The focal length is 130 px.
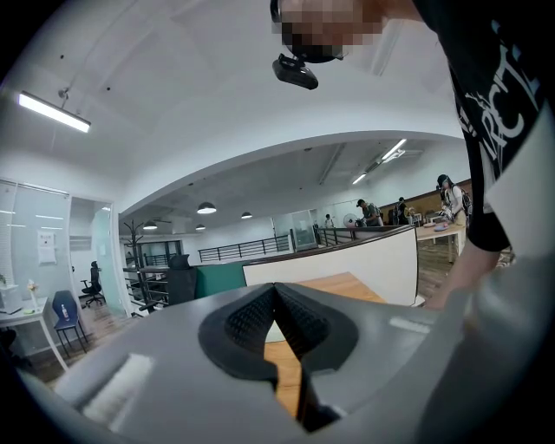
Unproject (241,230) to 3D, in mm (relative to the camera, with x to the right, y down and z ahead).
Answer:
(-1682, 389, 5879)

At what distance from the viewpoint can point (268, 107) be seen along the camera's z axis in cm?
139.0

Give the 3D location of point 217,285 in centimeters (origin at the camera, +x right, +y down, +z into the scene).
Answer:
(-65.8, 69.3, 125.8)

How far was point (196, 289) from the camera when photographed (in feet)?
4.001

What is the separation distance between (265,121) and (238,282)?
73.95 inches

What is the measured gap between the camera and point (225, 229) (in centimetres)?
591.2

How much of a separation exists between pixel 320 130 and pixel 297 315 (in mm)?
1802

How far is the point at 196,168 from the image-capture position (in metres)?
1.415

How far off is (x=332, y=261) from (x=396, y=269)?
0.684 metres

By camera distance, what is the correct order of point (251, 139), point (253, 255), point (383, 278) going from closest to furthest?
point (383, 278)
point (251, 139)
point (253, 255)

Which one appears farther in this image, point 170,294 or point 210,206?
point 210,206

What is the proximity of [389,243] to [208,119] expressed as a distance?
267.1 cm

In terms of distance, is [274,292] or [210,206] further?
[210,206]

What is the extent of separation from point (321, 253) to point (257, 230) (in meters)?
4.896

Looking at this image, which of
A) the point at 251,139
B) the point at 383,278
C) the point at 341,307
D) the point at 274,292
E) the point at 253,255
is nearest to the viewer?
the point at 341,307

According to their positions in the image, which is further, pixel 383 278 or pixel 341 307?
pixel 383 278

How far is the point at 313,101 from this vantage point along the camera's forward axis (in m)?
1.368

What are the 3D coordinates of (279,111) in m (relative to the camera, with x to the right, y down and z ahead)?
(0.020, -1.418, 1.384)

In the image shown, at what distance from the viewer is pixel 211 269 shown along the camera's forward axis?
1285 millimetres

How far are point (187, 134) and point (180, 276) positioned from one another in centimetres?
191.3

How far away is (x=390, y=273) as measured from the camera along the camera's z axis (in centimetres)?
98.0

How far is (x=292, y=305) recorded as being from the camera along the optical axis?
3.26 inches

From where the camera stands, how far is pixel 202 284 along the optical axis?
1.276 metres
